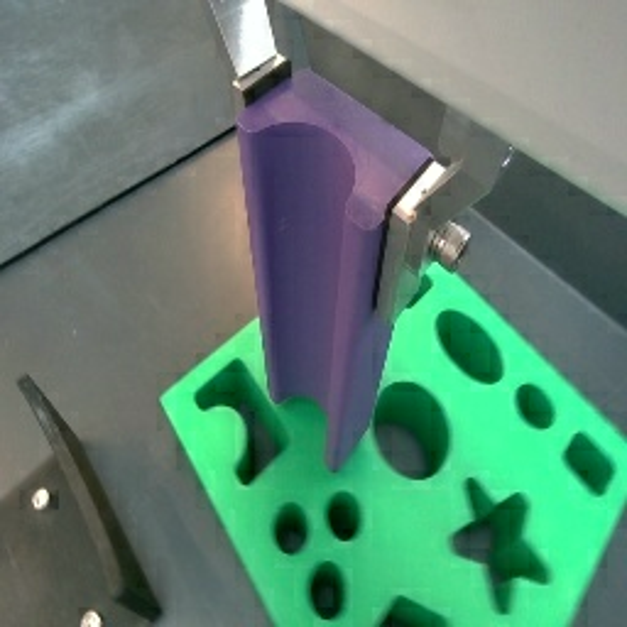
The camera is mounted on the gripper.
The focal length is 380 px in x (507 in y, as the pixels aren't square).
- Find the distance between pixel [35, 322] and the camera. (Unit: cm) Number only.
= 33.9
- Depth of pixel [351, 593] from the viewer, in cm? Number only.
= 20.8
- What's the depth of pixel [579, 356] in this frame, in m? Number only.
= 0.350
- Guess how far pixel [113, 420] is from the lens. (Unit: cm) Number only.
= 30.0
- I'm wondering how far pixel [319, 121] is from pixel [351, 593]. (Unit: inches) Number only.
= 7.2
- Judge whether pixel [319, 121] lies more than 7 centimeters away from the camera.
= yes
